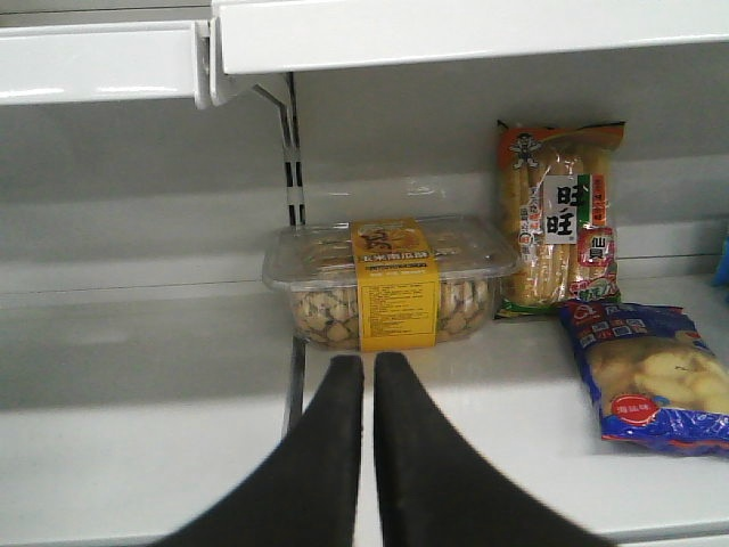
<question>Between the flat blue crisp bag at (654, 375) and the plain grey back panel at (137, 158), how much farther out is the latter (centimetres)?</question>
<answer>16</answer>
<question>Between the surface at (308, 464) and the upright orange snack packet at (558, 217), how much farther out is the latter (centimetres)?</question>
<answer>49</answer>
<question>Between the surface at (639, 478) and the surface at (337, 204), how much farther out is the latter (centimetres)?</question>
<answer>24</answer>
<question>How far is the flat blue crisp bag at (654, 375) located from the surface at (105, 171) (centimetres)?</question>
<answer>55</answer>
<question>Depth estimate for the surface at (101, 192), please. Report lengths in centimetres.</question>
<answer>60</answer>
